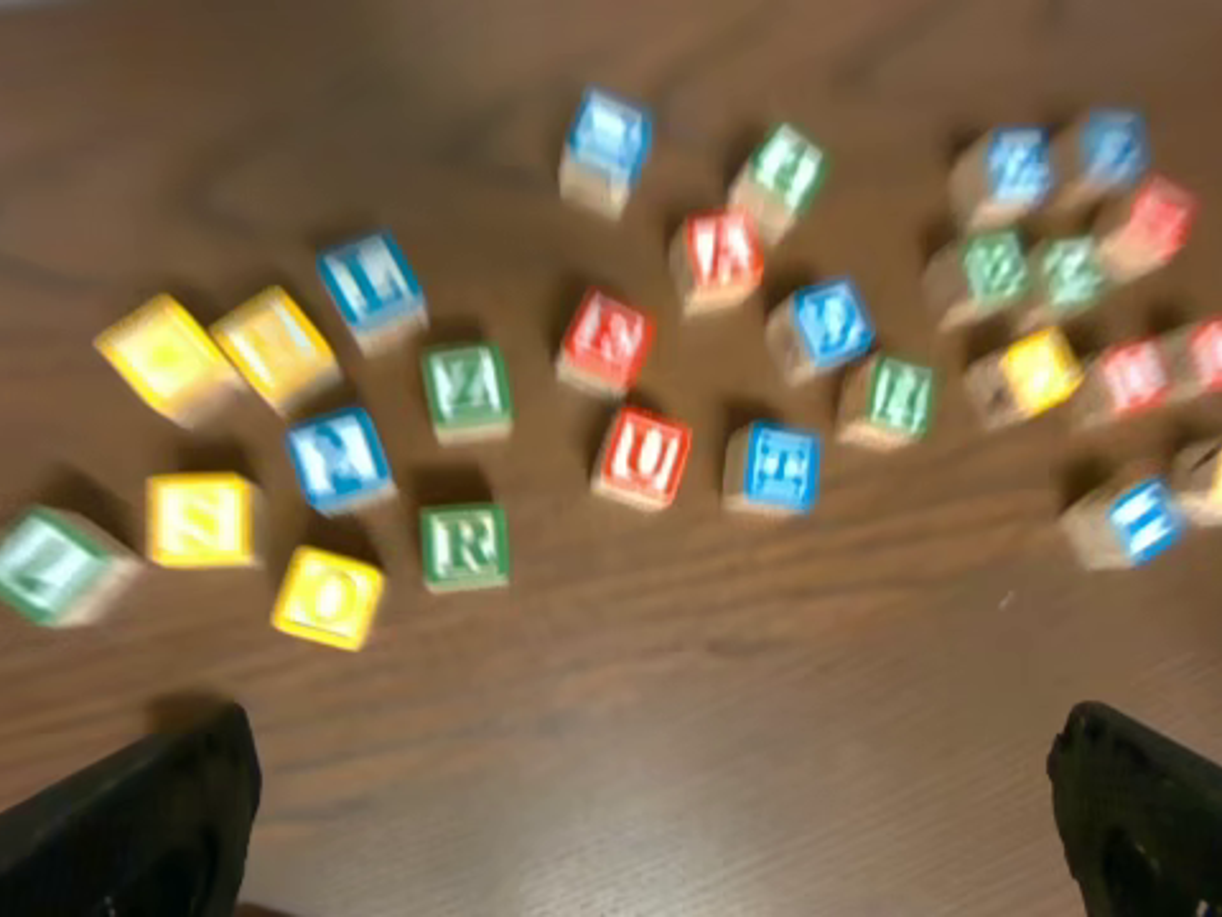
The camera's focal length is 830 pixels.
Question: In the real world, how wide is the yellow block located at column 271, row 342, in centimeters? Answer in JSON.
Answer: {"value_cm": 3.8}

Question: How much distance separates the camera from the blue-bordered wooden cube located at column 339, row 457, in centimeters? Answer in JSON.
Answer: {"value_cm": 30.2}

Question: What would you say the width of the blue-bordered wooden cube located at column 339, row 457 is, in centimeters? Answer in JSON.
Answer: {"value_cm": 3.0}

